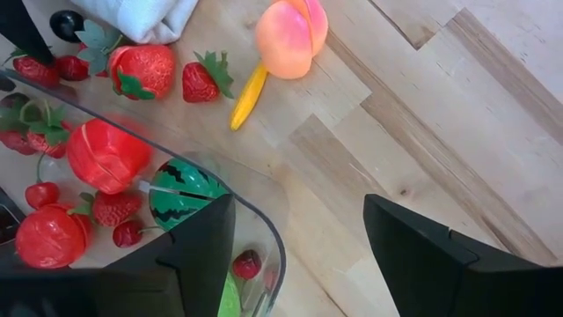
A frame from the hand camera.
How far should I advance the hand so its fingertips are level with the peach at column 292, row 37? Estimated 108 millimetres.
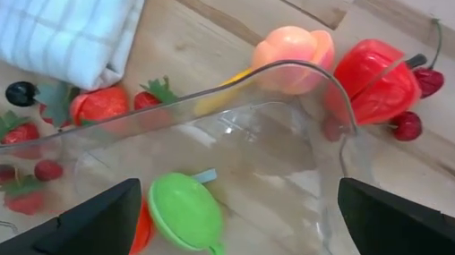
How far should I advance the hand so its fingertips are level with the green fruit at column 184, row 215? Estimated 99 millimetres.
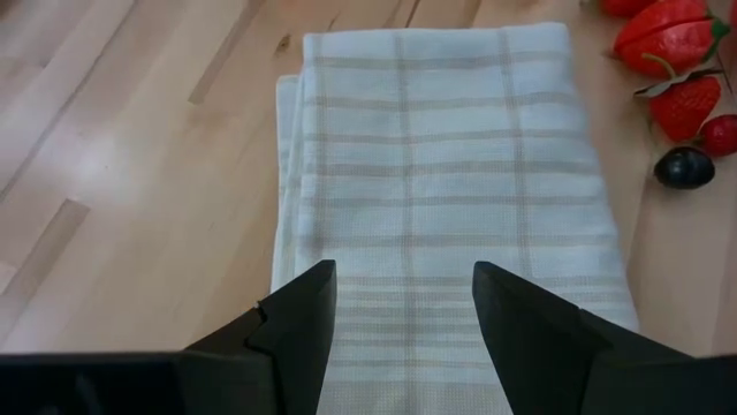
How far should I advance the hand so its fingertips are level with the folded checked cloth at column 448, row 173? Estimated 106 millimetres.
